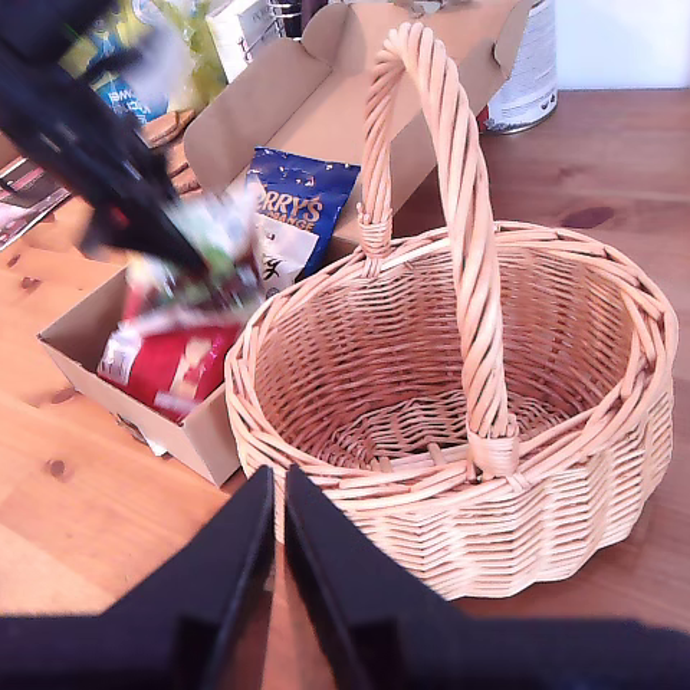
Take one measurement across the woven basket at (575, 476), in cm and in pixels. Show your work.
Physical span ~ 18.9 cm
Edge pixels: (342, 260), (672, 443)
Apparent span = sqrt((672 - 342)**2 + (443 - 260)**2) = 377 px
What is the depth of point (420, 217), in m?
0.599
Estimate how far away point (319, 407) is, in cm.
40.8
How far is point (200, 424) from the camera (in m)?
0.406
